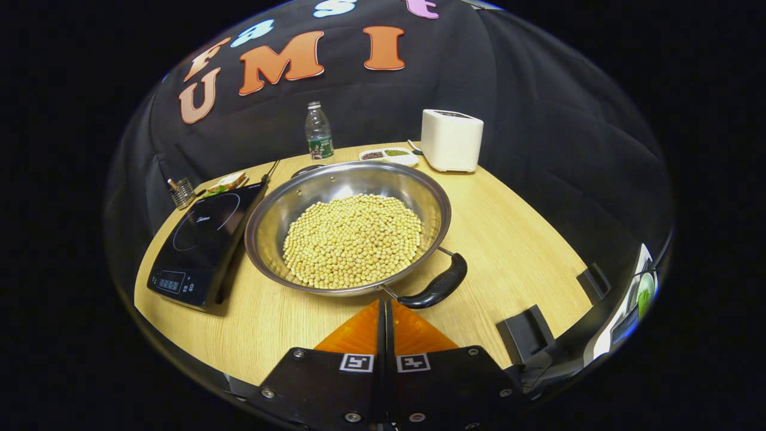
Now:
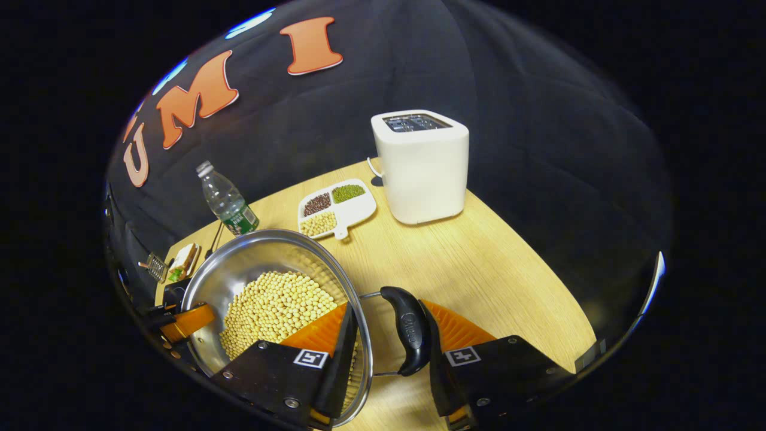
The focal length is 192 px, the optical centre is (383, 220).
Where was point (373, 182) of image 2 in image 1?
[414, 152]
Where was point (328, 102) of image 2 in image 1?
[388, 94]
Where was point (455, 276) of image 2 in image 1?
[469, 195]
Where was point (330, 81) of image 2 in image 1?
[392, 79]
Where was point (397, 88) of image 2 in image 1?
[438, 96]
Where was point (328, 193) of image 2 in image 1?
[381, 151]
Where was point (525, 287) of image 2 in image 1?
[515, 209]
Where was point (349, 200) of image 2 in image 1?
[398, 156]
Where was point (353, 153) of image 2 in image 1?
[396, 136]
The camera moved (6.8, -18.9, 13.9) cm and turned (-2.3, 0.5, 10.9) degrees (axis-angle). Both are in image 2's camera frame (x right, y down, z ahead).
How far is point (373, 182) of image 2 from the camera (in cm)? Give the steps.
Match in image 1: (414, 152)
Lens distortion: too large to triangulate
Depth by eye: about 43.8 cm
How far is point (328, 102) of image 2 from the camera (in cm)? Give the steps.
Match in image 1: (388, 94)
Lens distortion: too large to triangulate
Depth by eye: about 45.1 cm
